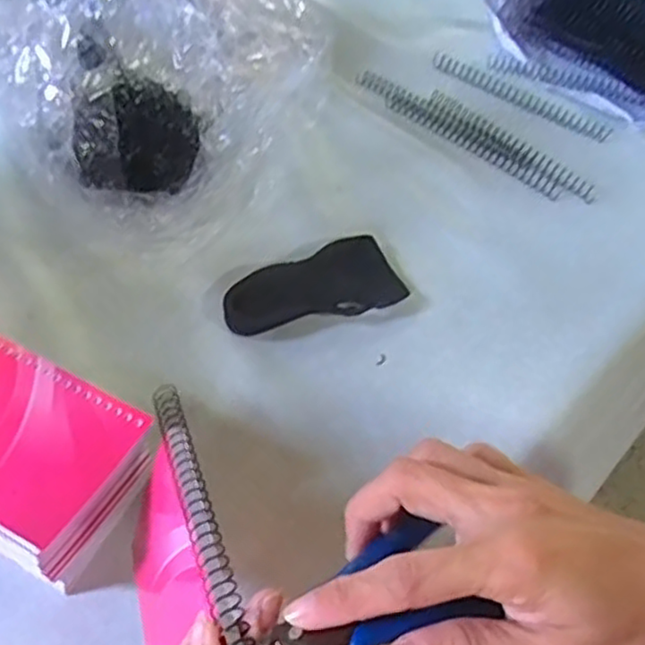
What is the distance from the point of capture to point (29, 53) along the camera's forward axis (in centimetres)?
52.0

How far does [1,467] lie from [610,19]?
58.9 cm

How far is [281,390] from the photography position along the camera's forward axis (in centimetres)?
44.3

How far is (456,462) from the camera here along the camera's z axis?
0.908ft

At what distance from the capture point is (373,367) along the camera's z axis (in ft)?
1.493

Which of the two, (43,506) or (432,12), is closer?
(43,506)

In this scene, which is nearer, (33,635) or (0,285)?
(33,635)

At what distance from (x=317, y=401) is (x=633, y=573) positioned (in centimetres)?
23.2

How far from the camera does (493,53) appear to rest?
0.641 m

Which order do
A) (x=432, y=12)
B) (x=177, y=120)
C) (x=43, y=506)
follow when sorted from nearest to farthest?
(x=43, y=506)
(x=177, y=120)
(x=432, y=12)

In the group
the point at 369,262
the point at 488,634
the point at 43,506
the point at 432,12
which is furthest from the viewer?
the point at 432,12

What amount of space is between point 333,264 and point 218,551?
25.5cm

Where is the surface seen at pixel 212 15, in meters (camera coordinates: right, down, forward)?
(-0.076, -0.207, 0.529)

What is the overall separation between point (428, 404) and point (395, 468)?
179mm

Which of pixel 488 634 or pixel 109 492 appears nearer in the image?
pixel 488 634

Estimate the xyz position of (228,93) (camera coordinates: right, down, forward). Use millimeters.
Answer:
(-68, -161, 543)

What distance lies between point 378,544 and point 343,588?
47 millimetres

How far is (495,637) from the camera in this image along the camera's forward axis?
0.231 meters

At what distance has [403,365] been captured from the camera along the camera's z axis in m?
0.456

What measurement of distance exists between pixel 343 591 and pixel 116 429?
0.512 feet

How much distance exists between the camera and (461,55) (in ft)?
2.137

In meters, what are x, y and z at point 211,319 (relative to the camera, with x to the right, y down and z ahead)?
(-0.073, 0.000, 0.472)

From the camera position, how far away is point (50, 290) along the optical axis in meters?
0.487
